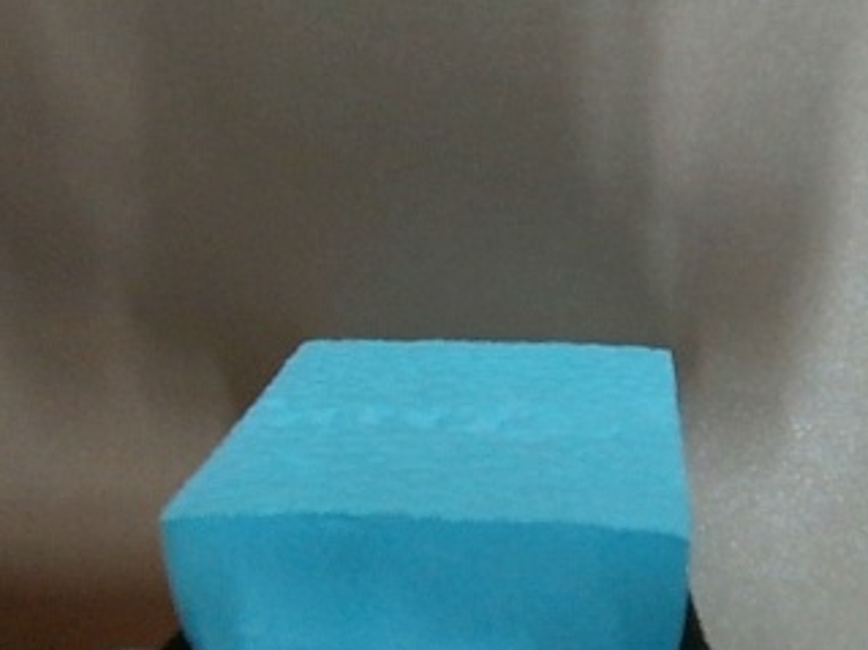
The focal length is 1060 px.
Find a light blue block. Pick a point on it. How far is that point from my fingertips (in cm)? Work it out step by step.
Where the fingertips would meet: pixel (459, 638), depth ~ 16.4 cm
Light blue block: pixel (428, 548), depth ~ 11.5 cm
Forward = object depth - fingertip depth = 11.5 - 16.4 = -4.9 cm
Right of the fingertips ~ 0.0 cm
Down from the fingertips ~ -2.9 cm
Distance = sqrt(forward**2 + right**2 + down**2) = sqrt((-4.9)**2 + 0.0**2 + (-2.9)**2) = 5.7 cm
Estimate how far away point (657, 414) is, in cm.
13.9
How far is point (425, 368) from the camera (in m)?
0.155
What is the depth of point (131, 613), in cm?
18.7
